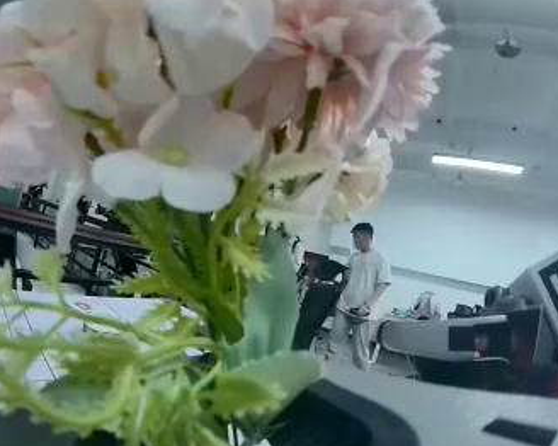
Please tell me whether the point at [46, 228] or the point at [393, 206] is farther from the camera. Tell me briefly. Farther: the point at [393, 206]
Let me know the depth of the point at [475, 242]. Tell me briefly. Roughly 3.82 m from the viewpoint.
Range to the point at [410, 302]? Tell me briefly. 3.90 m or so.
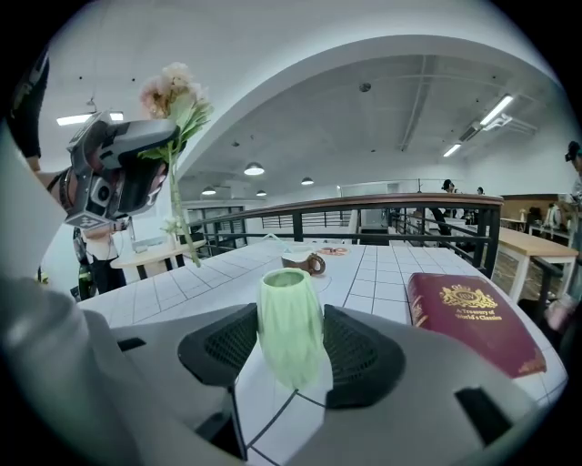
Please tell me whether the pale green vase at pixel [292, 327] or the point at [368, 293] is farther from the camera. Tell me briefly. Farther: the point at [368, 293]
Let me know the depth of the point at [339, 272]. Tell me briefly. Roughly 0.36 m from the viewpoint.
Range to the point at [199, 306]? Tell me briefly. 0.24 m or so.
